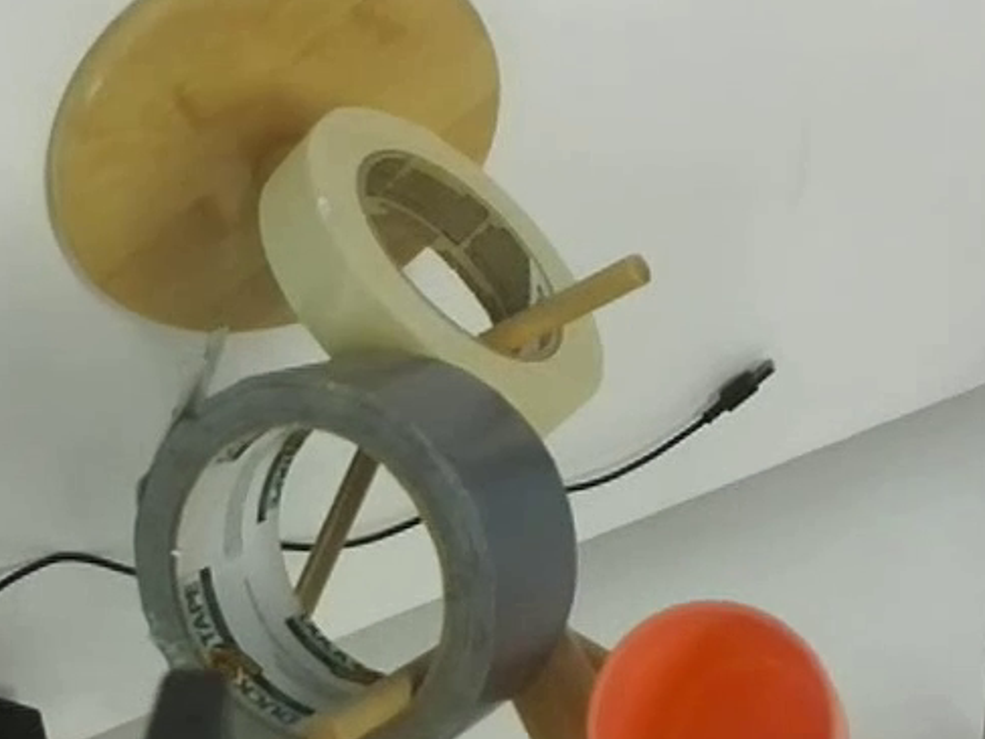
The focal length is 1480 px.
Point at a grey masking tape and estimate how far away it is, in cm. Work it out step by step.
Location: (409, 407)
Endpoints: (233, 388), (478, 715)
Apparent size = sqrt((478 - 233)^2 + (715 - 388)^2) = 409 px
Real size ≈ 9.7 cm
Depth = focal length * real size / apparent size = 1480 * 9.7 / 409 = 35.1 cm
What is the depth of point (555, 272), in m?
0.508
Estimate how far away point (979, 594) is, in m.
0.820
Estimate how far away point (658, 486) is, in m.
0.821
